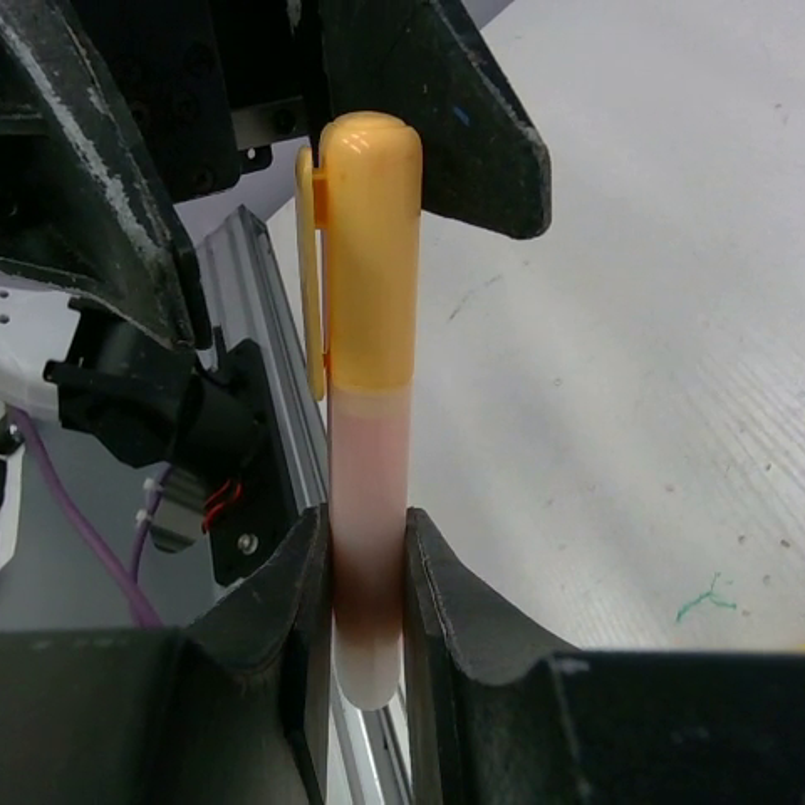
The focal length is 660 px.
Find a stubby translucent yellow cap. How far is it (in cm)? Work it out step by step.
Position in the image: (358, 197)
Edges: (359, 113), (359, 389)
Span in pixels = 389 − 113 = 276 px
Actual span ≈ 4.0 cm
Distance = focal length × actual span / span in pixels = 660 × 4.0 / 276 = 9.6 cm
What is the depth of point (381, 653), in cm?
13.0
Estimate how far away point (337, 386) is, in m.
0.106
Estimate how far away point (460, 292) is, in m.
0.432
